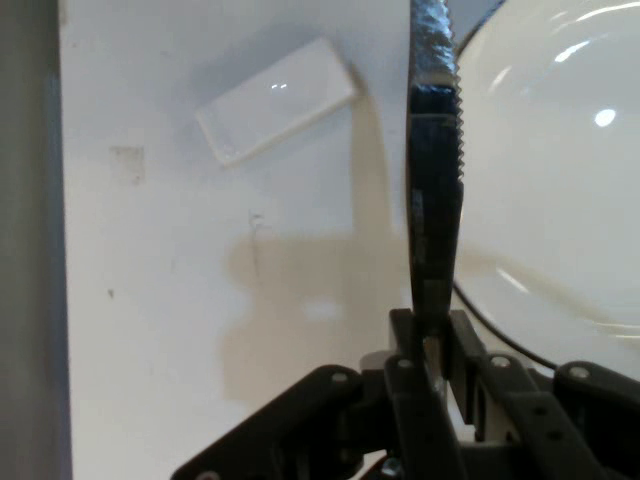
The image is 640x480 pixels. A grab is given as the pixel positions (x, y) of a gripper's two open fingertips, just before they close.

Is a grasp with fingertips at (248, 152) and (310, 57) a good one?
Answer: No

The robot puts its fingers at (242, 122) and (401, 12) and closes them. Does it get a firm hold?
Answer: No

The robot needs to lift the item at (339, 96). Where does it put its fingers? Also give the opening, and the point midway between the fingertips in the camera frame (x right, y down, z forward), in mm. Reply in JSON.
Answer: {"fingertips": [[253, 55], [304, 156]], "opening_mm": 54, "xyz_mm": [-20, -64, 291]}

